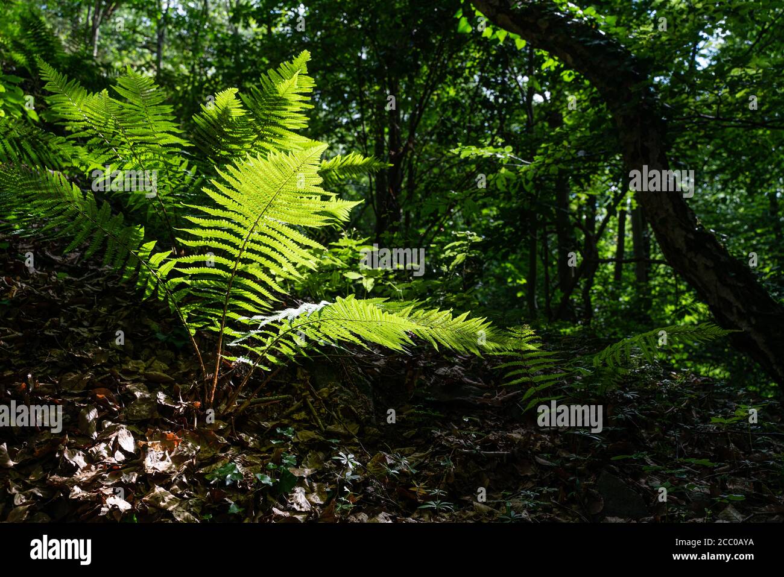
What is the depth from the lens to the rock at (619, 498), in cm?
185.4
